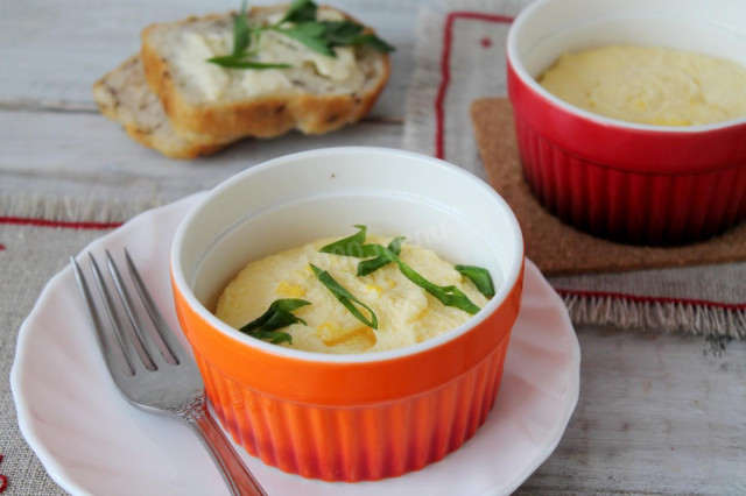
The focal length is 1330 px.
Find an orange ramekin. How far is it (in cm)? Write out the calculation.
Position in the image: (371, 384)
Endpoints: (332, 150), (367, 479)
Size in the image = sqrt((367 - 332)^2 + (479 - 150)^2) = 331 px
Actual size: about 9.1 cm
Distance = focal length * actual size / size in the image = 1330 * 9.1 / 331 = 36.6 cm
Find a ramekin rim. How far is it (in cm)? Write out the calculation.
Position in the image: (347, 359)
Endpoints: (173, 271), (522, 268)
Size in the image = sqrt((522 - 173)^2 + (271 - 268)^2) = 349 px
Actual size: about 9.1 cm
Distance = focal length * actual size / size in the image = 1330 * 9.1 / 349 = 34.7 cm
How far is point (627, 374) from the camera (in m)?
0.432
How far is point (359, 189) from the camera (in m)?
0.409
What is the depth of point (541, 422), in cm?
37.2
